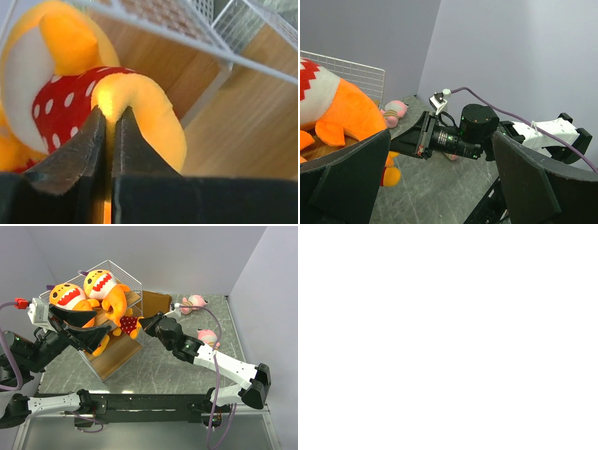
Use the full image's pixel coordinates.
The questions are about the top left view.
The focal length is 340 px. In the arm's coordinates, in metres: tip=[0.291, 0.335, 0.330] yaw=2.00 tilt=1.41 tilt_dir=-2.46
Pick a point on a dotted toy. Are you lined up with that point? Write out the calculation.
Dotted toy: pixel (68, 105)
Going straight down, the gripper lands at: (172, 126)
Error right in the picture ≈ -0.024 m
Error up in the picture ≈ 0.009 m
Picture right, in the arm's axes = (cos(yaw), sin(yaw)) = (cos(2.00), sin(2.00)) = (-0.416, 0.909)
Picture up, in the arm's axes = (-sin(yaw), cos(yaw)) = (-0.909, -0.416)
Move = error right × picture right + error up × picture up = -0.024 × (-0.416, 0.909) + 0.009 × (-0.909, -0.416) = (0.002, -0.026) m
Target = tip + move = (0.291, 0.335) + (0.002, -0.026) = (0.293, 0.309) m
Distance to move = √(0.002² + (-0.026)²) = 0.026 m
Lined up (within 0.02 m)? 0.026 ≥ 0.02, so no
